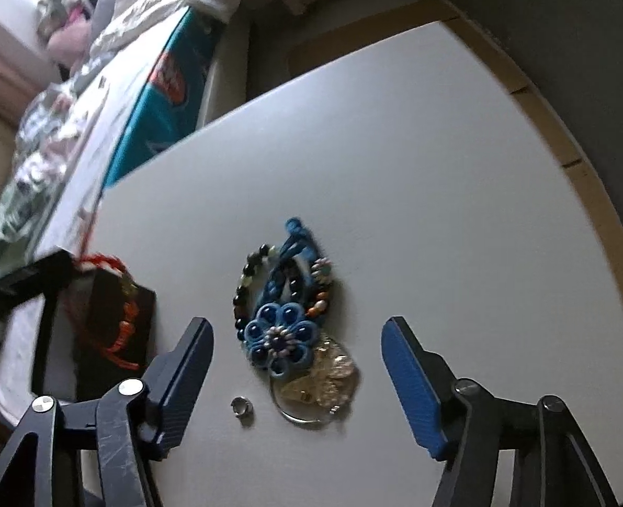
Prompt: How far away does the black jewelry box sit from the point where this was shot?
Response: Estimated at 19.6 cm.

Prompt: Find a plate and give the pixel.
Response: This image doesn't seem to have a plate in it.

